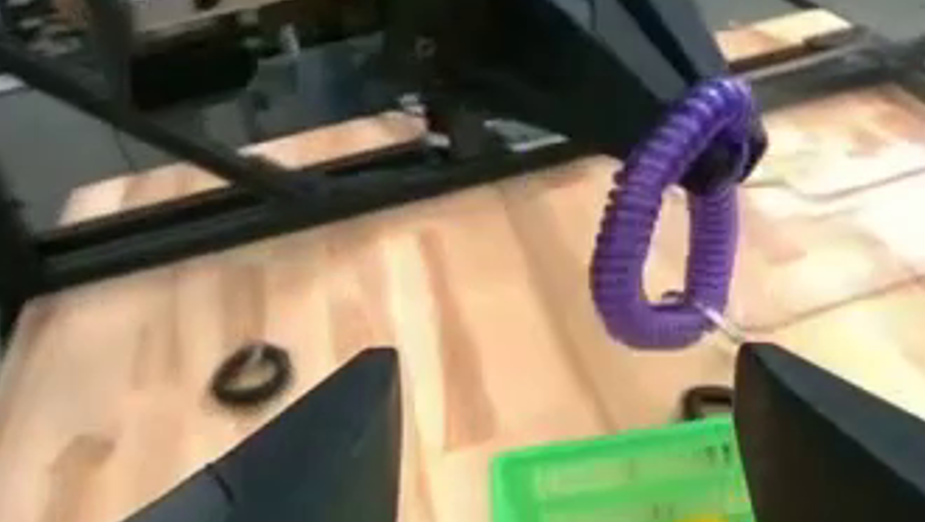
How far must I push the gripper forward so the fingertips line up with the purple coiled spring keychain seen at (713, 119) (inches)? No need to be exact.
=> Approx. 3 inches.
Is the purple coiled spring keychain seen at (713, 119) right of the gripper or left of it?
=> Right.
